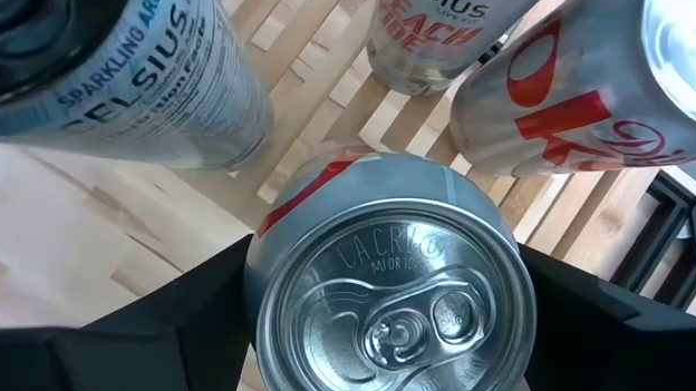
As far as I can tell, the spot at pixel x=672, y=28 is 0.089 m from the camera.
As far as I can tell, the spot at pixel x=287, y=355 is 0.073 m from the camera.
As far as I can tell, the spot at pixel x=386, y=117 is 0.208 m from the camera.
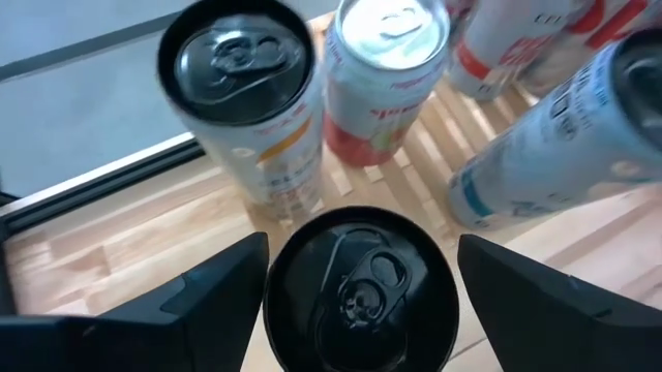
As far as I can tell, the spot at pixel x=84, y=33 is 1.460 m from the camera.
As far as I can tell, the spot at pixel x=60, y=203 is 0.409 m from the camera.
As far as I can tell, the spot at pixel x=261, y=202 is 0.197 m from the camera.
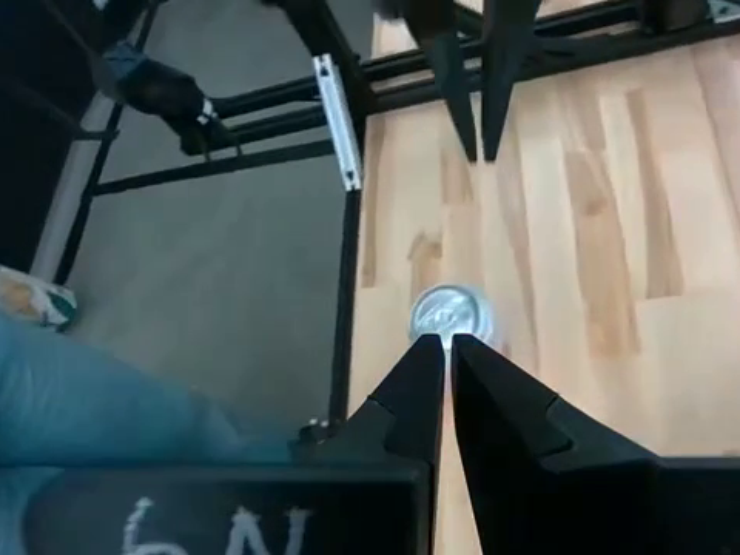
As far as I can tell, the spot at pixel x=218, y=225 is 1.886 m from the camera.
As far as I can tell, the spot at pixel x=202, y=372 is 1.641 m from the camera.
As far as I can tell, the spot at pixel x=187, y=336 is 1.728 m from the camera.
